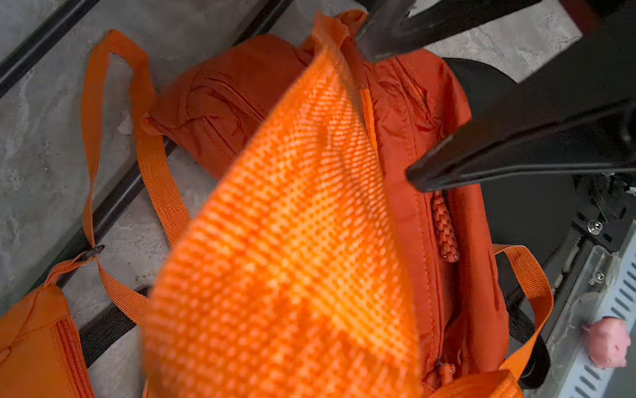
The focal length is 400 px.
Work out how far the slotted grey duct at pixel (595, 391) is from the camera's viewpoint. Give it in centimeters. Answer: It's roughly 38.0cm from the lens.
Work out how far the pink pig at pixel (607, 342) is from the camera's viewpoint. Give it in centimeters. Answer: It's roughly 36.7cm from the lens.
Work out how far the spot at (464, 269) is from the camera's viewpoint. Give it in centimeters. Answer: It's roughly 33.4cm from the lens.
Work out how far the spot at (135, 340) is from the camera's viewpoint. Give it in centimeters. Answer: It's roughly 36.8cm from the lens.
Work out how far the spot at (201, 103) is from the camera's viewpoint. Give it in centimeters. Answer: It's roughly 34.2cm from the lens.
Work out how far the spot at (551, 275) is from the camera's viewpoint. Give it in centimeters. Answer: It's roughly 39.8cm from the lens.
